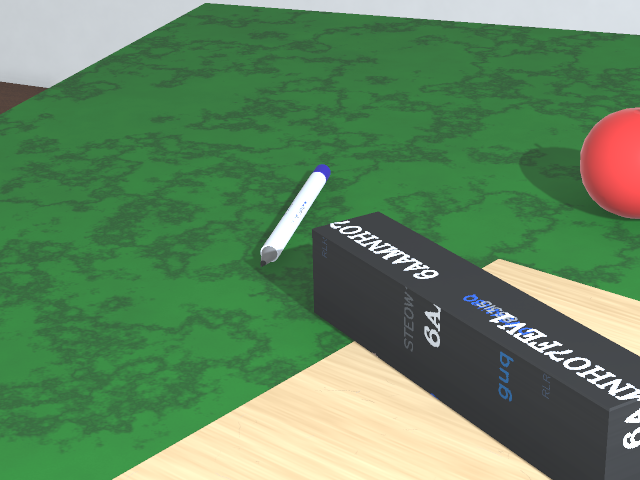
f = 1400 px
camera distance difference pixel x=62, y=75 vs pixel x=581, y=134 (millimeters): 2646
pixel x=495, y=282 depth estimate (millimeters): 628
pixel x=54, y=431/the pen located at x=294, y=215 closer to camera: pixel x=54, y=431
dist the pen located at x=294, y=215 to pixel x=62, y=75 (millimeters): 2898
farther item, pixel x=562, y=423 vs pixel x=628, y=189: pixel x=628, y=189
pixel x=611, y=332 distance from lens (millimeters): 683
